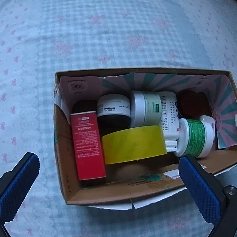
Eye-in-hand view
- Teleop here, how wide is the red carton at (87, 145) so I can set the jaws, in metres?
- Approx. 0.046 m
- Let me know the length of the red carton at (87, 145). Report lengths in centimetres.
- Approx. 11.4 cm
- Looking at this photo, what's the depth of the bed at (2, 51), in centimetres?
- Approx. 37.2 cm
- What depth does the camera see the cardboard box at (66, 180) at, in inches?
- Approx. 8.3 in
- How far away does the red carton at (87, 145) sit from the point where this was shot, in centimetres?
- Approx. 26.5 cm
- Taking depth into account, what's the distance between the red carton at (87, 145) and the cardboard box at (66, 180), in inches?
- Approx. 2.8 in
